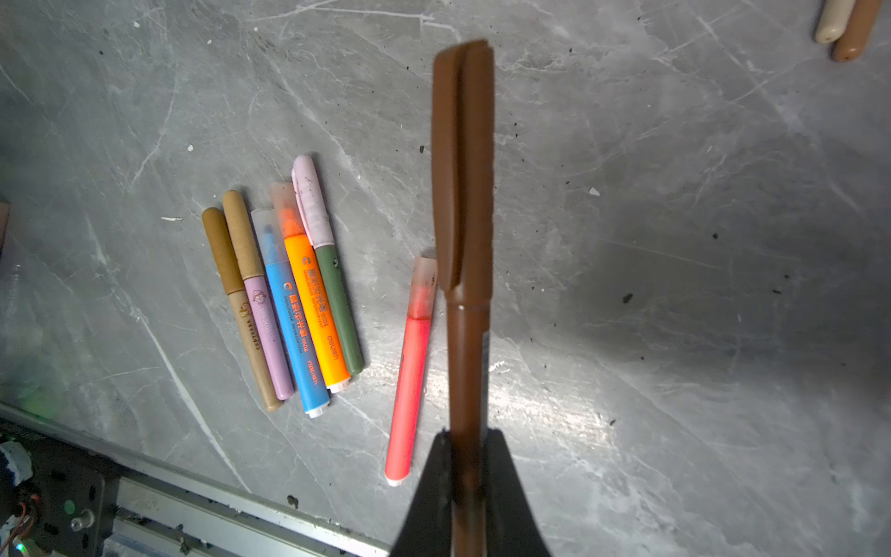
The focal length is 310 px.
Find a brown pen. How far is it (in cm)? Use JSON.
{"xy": [215, 221], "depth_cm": 21.6}
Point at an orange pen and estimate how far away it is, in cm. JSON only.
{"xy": [301, 256], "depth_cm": 20.1}
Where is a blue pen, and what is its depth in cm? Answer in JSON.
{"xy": [283, 288], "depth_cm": 20.4}
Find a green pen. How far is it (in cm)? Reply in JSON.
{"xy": [307, 190], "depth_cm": 20.2}
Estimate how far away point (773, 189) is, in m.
0.17
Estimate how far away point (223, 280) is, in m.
0.21
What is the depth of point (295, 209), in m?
0.20
